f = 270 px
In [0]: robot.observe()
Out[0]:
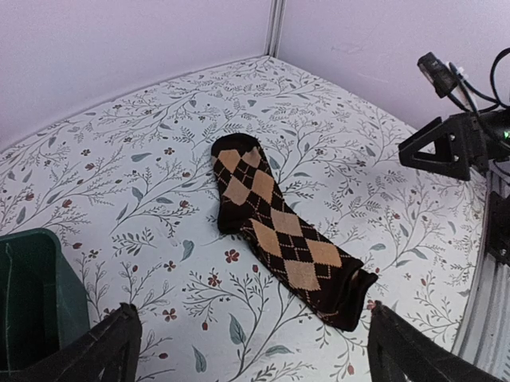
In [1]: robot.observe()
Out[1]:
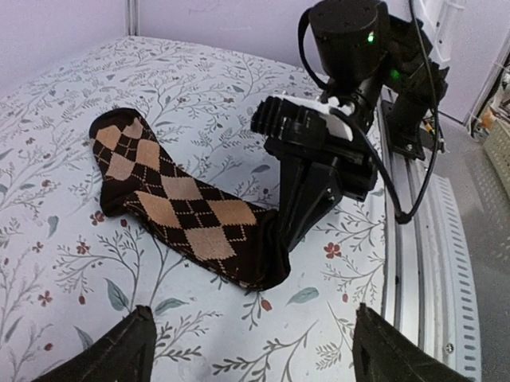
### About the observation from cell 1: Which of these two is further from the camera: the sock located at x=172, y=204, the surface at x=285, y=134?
sock located at x=172, y=204

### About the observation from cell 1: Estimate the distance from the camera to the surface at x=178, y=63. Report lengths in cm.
51.4

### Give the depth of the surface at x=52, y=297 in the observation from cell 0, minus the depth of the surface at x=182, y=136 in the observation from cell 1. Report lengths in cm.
-11.8

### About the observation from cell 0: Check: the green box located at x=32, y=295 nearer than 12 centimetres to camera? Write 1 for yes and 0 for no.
0

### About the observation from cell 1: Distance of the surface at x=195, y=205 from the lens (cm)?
25.1

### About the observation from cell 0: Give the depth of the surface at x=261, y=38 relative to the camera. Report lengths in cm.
76.0

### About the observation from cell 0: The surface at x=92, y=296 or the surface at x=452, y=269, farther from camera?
surface at x=452, y=269

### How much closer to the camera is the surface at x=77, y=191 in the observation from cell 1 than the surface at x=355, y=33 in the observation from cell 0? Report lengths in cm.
36.6

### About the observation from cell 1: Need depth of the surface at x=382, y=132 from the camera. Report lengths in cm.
43.0

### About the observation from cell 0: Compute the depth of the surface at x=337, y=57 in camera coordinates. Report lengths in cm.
69.0

